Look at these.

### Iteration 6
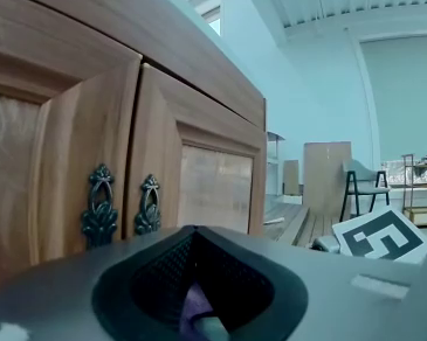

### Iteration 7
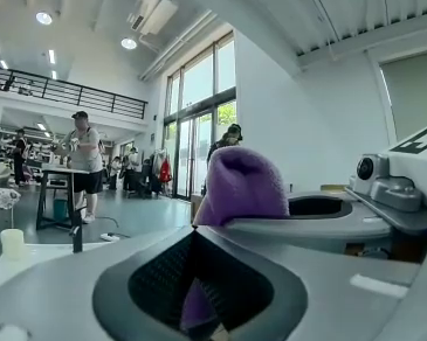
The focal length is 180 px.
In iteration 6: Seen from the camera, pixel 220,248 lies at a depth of 86 millimetres.
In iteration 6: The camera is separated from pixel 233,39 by 2992 millimetres.
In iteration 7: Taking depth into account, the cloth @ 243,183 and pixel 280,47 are 2548 millimetres apart.
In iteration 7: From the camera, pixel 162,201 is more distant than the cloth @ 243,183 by 4589 millimetres.
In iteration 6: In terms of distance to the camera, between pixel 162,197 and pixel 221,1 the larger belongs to pixel 221,1.
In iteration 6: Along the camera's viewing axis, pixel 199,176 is 180 millimetres out.
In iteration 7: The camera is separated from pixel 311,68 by 2326 millimetres.
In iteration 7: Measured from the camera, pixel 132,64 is 5635 millimetres away.
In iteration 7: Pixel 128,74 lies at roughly 5649 millimetres from the camera.
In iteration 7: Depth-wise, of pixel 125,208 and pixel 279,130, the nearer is pixel 279,130.
